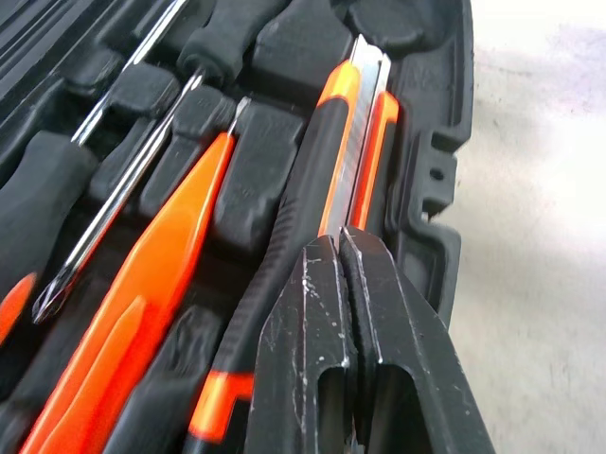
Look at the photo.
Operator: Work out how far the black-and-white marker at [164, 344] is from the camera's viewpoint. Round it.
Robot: The camera can't see the black-and-white marker from here.
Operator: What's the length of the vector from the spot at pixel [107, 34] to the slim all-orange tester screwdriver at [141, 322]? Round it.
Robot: ~11 centimeters
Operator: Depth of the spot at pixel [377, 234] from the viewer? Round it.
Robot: ~12 centimeters
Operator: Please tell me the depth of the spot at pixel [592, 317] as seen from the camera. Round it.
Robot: ~13 centimeters
